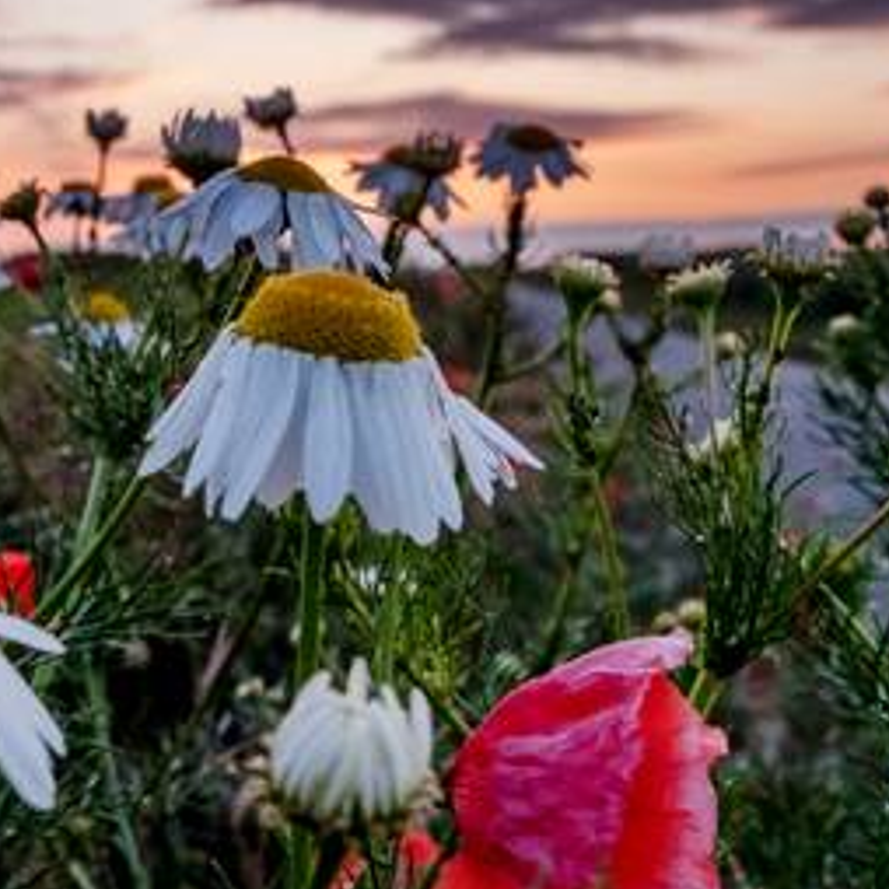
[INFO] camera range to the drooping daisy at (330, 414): 14.8 centimeters
